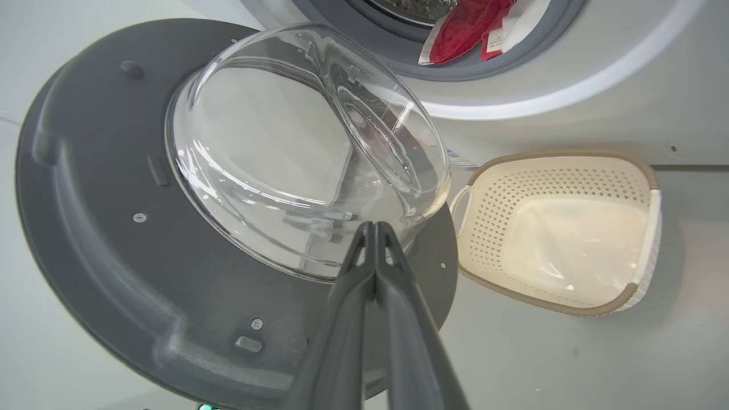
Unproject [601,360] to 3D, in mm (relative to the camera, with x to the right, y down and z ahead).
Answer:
(359, 204, 411)

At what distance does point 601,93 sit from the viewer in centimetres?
31.1

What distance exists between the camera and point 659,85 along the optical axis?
0.265 metres

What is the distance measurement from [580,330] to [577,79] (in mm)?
380

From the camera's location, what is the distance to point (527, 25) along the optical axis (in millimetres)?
301

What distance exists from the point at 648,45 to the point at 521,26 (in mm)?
121

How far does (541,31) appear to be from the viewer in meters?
0.289

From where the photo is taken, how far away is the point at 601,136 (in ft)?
1.226

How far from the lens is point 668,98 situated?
275mm

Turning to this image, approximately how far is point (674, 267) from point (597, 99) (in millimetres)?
262

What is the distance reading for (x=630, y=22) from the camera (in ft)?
0.753

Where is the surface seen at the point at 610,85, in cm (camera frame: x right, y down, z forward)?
(26.9, -15.1, 29.7)

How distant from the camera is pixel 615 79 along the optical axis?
0.942 feet

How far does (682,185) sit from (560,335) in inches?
11.18

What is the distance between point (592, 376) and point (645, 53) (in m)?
0.433

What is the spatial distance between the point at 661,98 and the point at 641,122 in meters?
0.050

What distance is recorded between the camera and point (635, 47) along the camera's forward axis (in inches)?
9.77

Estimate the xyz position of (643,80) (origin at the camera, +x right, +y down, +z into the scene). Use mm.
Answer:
(282, -145, 271)
